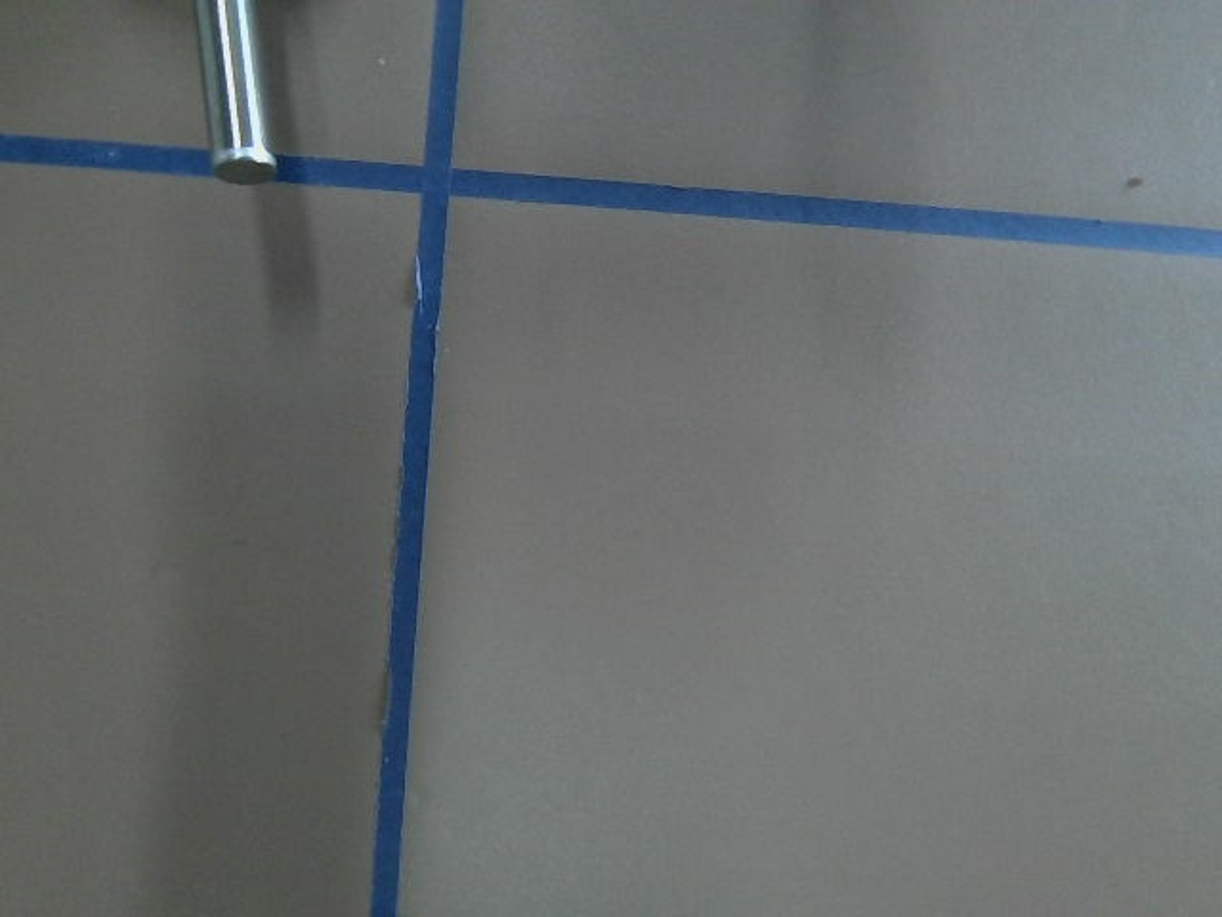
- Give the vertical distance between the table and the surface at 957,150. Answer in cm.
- 0.0 centimetres
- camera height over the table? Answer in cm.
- 32.9 centimetres
